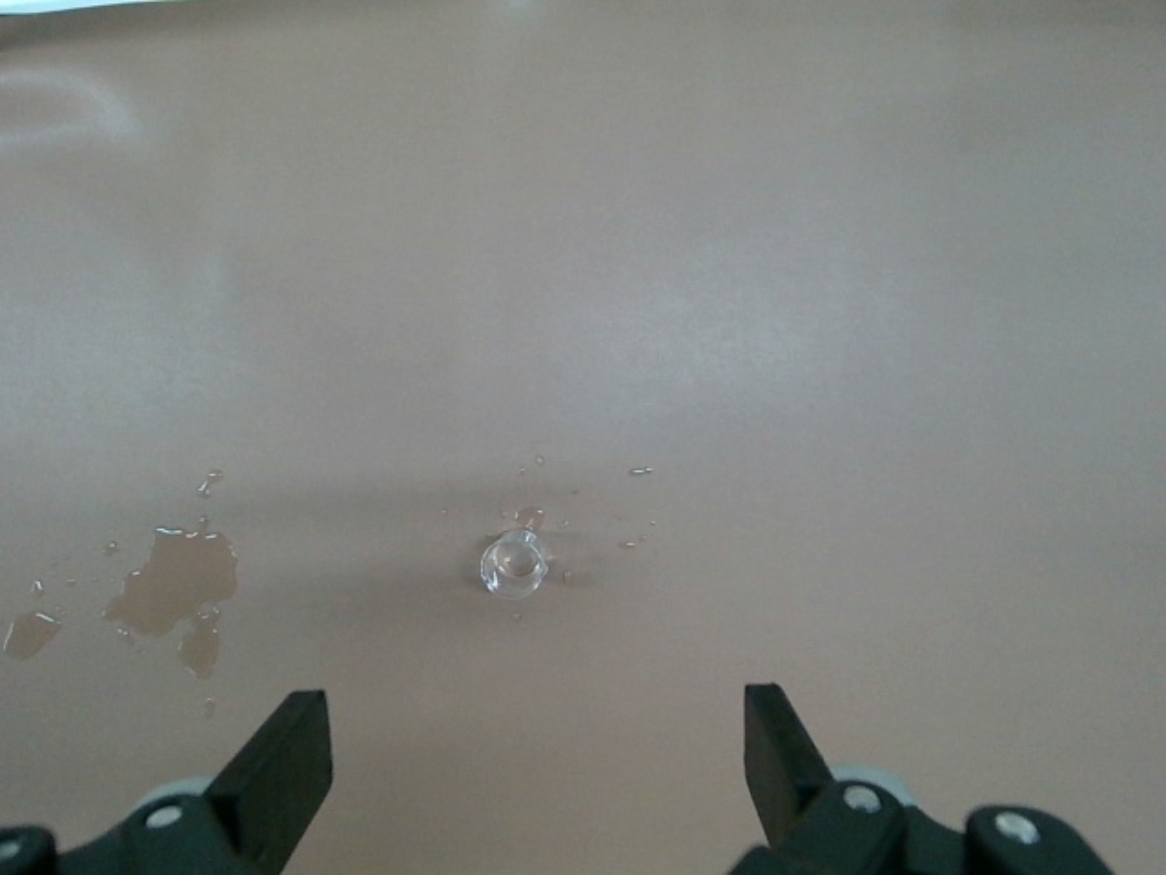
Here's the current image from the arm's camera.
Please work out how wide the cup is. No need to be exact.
6 cm
